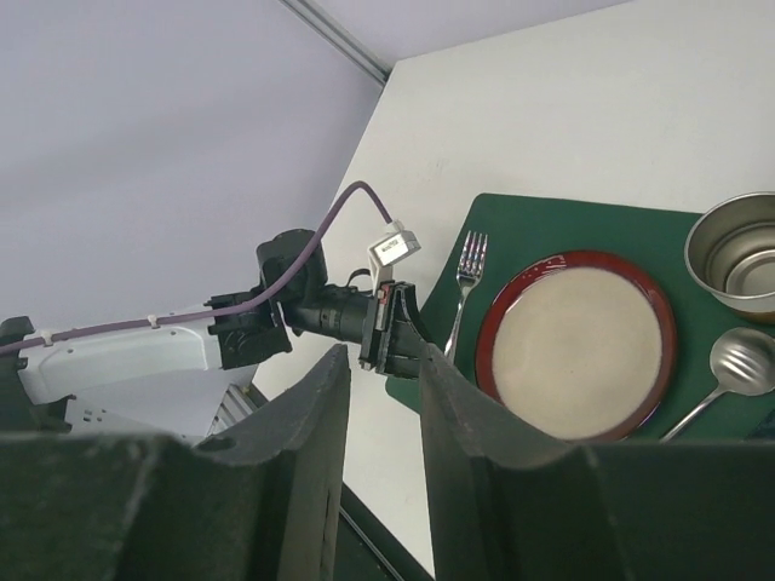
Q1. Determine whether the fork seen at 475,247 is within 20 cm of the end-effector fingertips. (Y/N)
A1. N

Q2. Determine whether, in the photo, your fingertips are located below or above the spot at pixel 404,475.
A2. above

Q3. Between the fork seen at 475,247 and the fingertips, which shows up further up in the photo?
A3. the fork seen at 475,247

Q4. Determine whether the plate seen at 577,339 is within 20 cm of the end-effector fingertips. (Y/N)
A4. N

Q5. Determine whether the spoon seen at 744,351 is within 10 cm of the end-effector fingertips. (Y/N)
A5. N

